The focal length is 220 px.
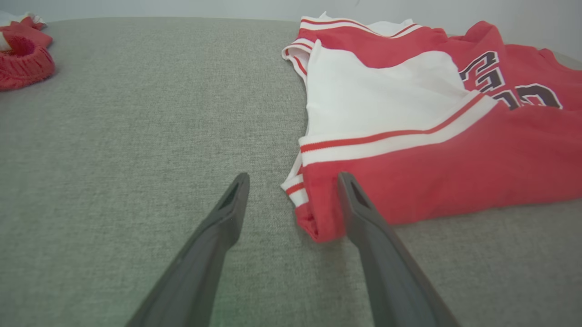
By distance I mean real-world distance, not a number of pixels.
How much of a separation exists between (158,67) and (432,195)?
0.227 metres

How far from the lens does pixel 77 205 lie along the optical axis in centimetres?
11.0

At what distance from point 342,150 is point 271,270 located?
0.075 meters

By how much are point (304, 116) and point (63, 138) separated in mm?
156

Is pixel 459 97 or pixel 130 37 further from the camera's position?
pixel 130 37

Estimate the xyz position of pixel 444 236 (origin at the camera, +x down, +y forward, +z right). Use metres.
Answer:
(0.036, 0.121, 0.086)

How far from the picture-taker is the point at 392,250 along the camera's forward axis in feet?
0.223

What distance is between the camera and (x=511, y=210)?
137 millimetres

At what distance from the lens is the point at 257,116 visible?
0.509ft

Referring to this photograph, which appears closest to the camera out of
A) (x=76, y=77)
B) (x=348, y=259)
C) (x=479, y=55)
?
(x=348, y=259)

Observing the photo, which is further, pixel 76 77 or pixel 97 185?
pixel 76 77

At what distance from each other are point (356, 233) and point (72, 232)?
0.133 m

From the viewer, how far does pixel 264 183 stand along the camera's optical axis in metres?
0.127

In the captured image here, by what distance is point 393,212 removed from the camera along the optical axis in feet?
0.389

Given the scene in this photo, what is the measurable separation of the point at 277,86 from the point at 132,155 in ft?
0.371

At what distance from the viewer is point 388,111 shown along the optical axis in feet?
0.529

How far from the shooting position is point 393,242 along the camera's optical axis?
7.0 cm

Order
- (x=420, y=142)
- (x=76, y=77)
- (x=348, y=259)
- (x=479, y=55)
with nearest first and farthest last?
(x=348, y=259) < (x=420, y=142) < (x=76, y=77) < (x=479, y=55)

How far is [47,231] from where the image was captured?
10.2 centimetres

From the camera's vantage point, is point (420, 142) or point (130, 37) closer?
point (420, 142)

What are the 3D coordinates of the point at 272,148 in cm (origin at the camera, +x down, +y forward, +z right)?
(-1.6, 14.1, -1.2)

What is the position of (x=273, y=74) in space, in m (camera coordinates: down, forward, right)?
(-0.085, 0.189, -0.015)

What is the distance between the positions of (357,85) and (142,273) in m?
0.184
